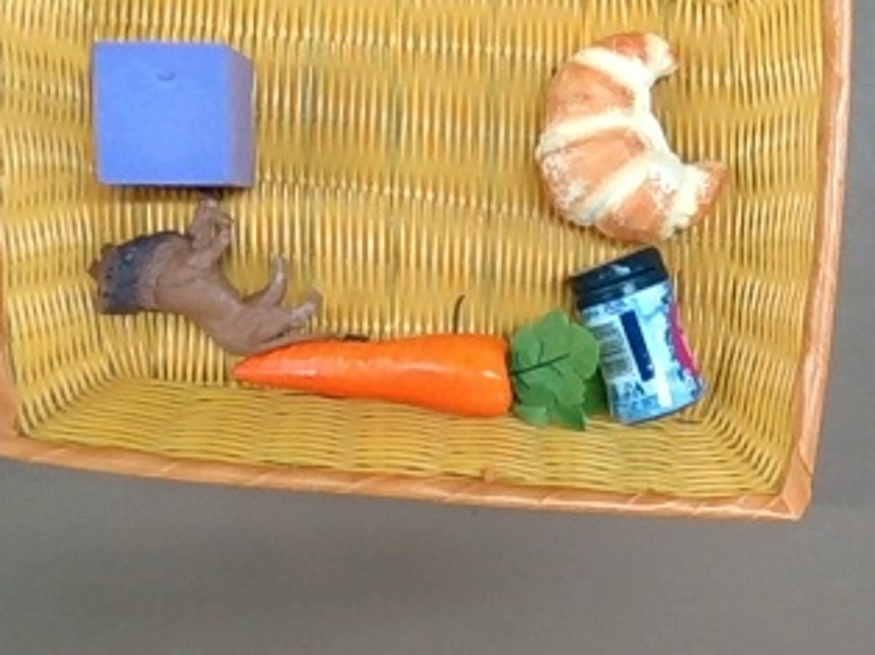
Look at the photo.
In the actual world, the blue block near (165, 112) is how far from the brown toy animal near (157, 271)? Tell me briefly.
Roughly 0.081 m in a straight line.
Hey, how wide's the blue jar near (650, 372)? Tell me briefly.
About 0.040 m across.
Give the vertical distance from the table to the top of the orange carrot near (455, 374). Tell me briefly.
Its top is 0.034 m up.
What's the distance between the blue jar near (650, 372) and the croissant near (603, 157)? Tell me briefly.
About 0.103 m.
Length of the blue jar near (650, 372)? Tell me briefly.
0.077 m or so.
